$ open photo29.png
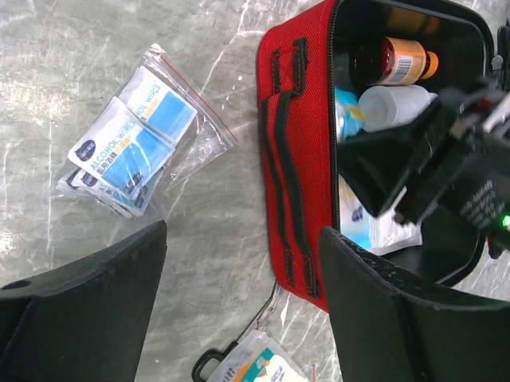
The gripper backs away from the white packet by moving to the right.
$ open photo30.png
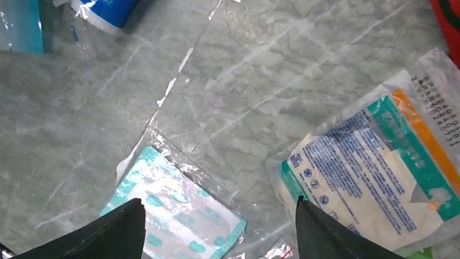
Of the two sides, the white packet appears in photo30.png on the right.
